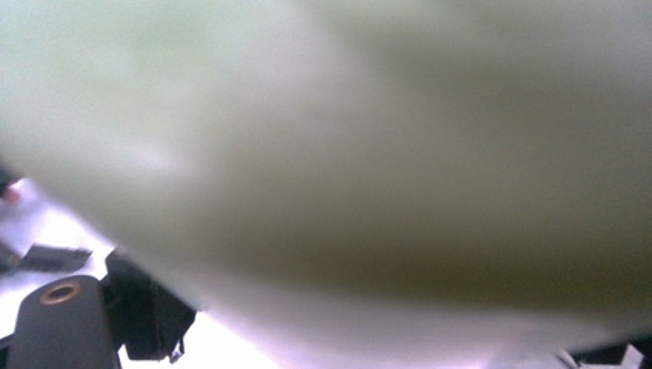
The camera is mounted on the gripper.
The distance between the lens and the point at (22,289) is 25.8 centimetres.
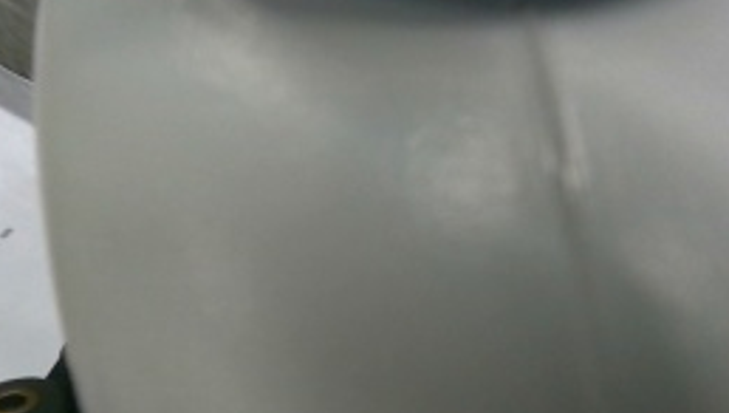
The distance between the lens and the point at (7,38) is 28.4 centimetres.
